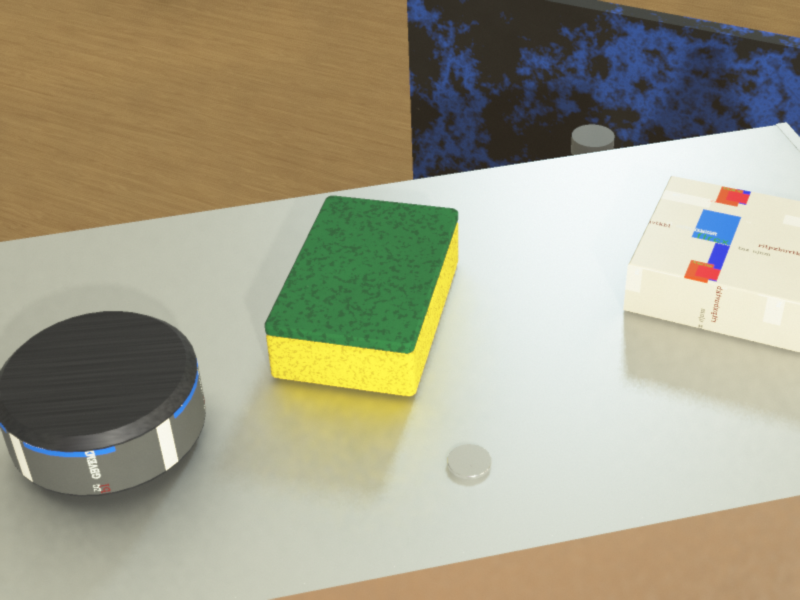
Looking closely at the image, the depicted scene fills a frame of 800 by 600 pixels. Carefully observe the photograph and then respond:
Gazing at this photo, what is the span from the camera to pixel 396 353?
1.732ft

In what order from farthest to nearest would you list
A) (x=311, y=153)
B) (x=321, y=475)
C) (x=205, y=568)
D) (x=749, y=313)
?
1. (x=311, y=153)
2. (x=749, y=313)
3. (x=321, y=475)
4. (x=205, y=568)

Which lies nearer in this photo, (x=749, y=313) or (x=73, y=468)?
(x=73, y=468)

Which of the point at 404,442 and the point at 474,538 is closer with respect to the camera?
the point at 474,538

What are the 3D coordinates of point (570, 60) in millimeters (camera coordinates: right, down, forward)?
(170, -239, 1221)

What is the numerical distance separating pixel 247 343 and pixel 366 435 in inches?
3.32

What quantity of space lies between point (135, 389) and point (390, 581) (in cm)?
13.1

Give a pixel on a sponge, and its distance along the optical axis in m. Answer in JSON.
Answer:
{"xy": [364, 295], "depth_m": 0.549}

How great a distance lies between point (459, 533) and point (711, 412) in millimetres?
128

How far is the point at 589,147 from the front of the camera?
2.814ft

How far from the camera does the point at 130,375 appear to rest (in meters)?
0.51

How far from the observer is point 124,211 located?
2565mm

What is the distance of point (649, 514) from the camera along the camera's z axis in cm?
48.7

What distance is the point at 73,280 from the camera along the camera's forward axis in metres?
0.62

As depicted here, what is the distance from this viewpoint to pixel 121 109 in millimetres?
2891

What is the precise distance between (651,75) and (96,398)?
824 millimetres

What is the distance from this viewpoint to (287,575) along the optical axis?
47.0cm

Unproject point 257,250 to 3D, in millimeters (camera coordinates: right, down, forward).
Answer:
(-73, -26, 631)
